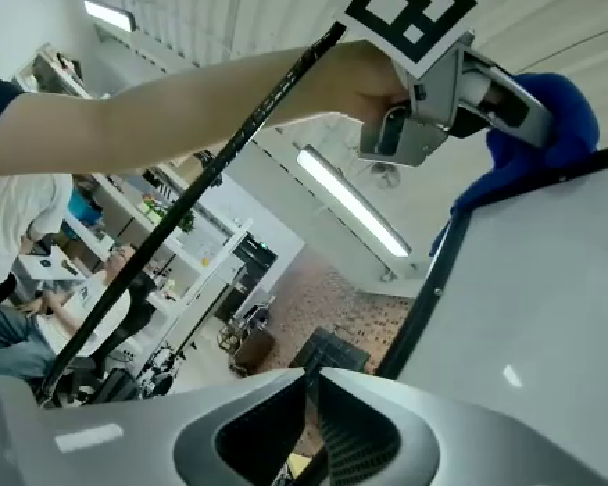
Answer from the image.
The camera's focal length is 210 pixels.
The camera's distance to the point at (451, 382) comes out to 0.08m.
The point at (272, 328) has a depth from the camera of 4.42m.
A straight line from the point at (272, 328) to the point at (217, 233) would be 3.00m long.
